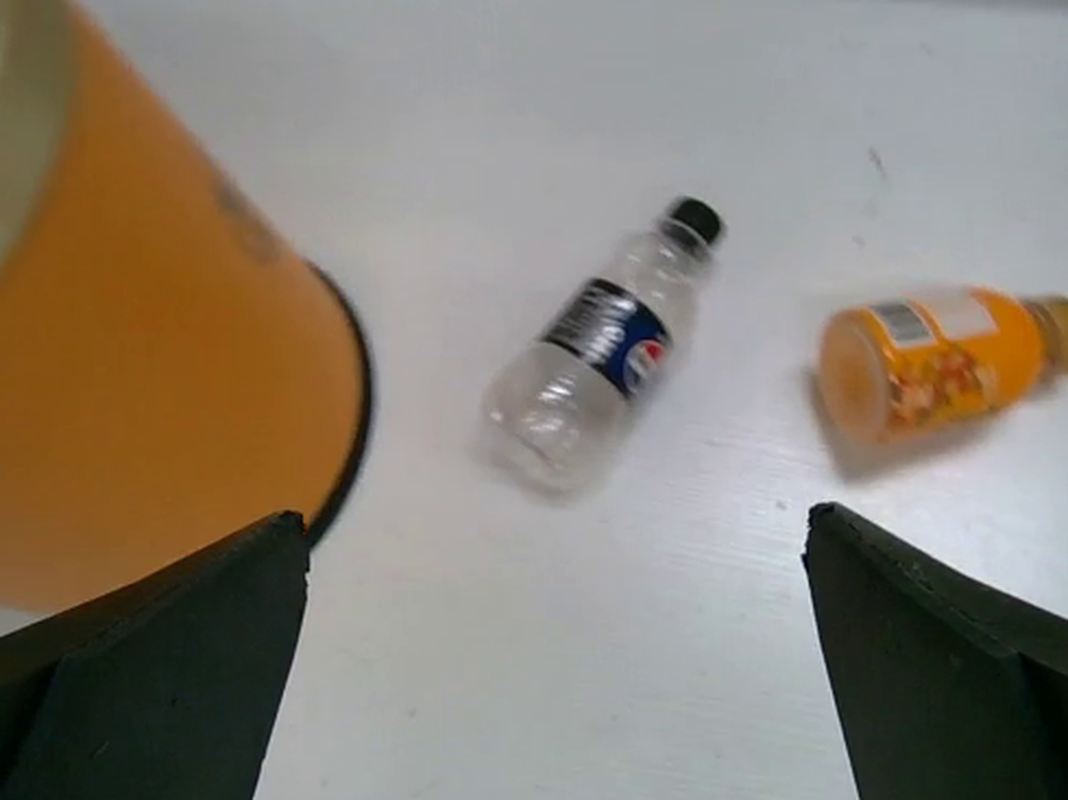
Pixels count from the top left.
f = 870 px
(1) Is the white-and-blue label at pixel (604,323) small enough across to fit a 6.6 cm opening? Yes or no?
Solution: yes
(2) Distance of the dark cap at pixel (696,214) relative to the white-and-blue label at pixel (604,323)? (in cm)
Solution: 8.3 cm
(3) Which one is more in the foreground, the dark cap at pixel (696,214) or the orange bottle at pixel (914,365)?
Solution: the orange bottle
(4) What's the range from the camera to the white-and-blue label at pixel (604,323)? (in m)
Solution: 0.399 m
